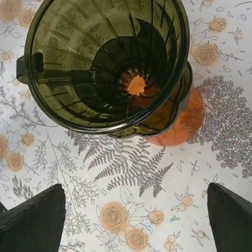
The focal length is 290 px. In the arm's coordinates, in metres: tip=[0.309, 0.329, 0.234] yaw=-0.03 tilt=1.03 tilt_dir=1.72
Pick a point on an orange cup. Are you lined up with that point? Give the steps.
Orange cup: at (188, 118)
Going straight down, the gripper lands at: (189, 192)
Gap right in the image ≈ 0.002 m
Gap up in the image ≈ 0.091 m
Image right, in the arm's axes = (cos(yaw), sin(yaw)) = (cos(-0.03), sin(-0.03)) = (1.000, -0.030)
Image up, in the arm's axes = (-sin(yaw), cos(yaw)) = (0.030, 1.000)
Move = gap right × image right + gap up × image up = 0.002 × (1.000, -0.030) + 0.091 × (0.030, 1.000) = (0.005, 0.091) m
Goal = tip + move = (0.309, 0.329) + (0.005, 0.091) = (0.314, 0.420) m
Distance to move = √(0.005² + 0.091²) = 0.091 m
Lined up (within 0.02 m)? 0.091 ≥ 0.02, so no
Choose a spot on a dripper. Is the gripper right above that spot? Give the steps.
Dripper: at (98, 48)
Going straight down, the gripper lands at: (189, 192)
Gap right in the image ≈ -0.043 m
Gap up in the image ≈ 0.110 m
Image right, in the arm's axes = (cos(yaw), sin(yaw)) = (cos(-0.03), sin(-0.03)) = (1.000, -0.030)
Image up, in the arm's axes = (-sin(yaw), cos(yaw)) = (0.030, 1.000)
Move = gap right × image right + gap up × image up = -0.043 × (1.000, -0.030) + 0.110 × (0.030, 1.000) = (-0.040, 0.111) m
Goal = tip + move = (0.309, 0.329) + (-0.040, 0.111) = (0.269, 0.440) m
Distance to move = √((-0.040)² + 0.111²) = 0.118 m
Lined up (within 0.02 m)? 0.118 ≥ 0.02, so no
